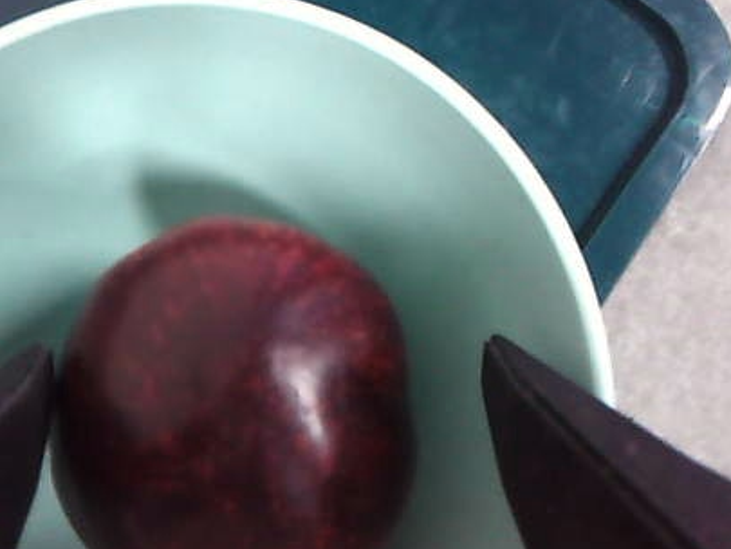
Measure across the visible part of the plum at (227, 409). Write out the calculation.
Real size: about 5.1 cm
Opposite edges: (56, 409), (408, 409)
Size in pixels = 408 - 56 = 352 px
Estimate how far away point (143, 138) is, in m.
0.158
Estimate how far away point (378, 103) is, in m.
0.137
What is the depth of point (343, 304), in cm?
11.5
